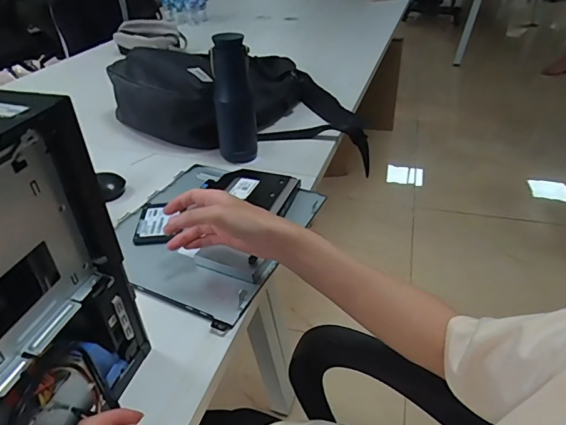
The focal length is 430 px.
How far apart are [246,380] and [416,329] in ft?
2.82

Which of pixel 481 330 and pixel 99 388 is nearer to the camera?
pixel 99 388

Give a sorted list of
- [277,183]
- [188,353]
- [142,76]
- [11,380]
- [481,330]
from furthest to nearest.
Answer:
[142,76], [277,183], [188,353], [481,330], [11,380]

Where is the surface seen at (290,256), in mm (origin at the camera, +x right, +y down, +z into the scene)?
(8, 50, 485)

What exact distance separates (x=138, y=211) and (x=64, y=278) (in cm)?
32.6

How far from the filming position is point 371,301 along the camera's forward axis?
1.563ft

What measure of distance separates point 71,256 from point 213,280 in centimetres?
22.1

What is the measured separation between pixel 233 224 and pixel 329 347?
0.743ft

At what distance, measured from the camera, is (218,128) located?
0.78m

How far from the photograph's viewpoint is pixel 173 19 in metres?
1.94

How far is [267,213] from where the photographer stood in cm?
49.2

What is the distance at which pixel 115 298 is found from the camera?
0.41 meters

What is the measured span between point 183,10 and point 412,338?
1.87 metres

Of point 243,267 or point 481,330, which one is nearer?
point 481,330

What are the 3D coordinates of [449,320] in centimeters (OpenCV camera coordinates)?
(18.3, 11.9, 46.9)

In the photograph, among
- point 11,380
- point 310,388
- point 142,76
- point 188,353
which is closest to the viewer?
point 11,380

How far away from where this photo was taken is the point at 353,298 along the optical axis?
48.2cm

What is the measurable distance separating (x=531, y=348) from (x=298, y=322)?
1067 mm

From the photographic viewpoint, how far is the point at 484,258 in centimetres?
161.0

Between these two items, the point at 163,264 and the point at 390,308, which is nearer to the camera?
the point at 390,308

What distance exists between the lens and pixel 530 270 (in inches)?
63.04

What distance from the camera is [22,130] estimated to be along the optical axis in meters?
0.28

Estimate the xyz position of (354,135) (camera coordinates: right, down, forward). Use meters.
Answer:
(0.147, -0.158, 0.871)
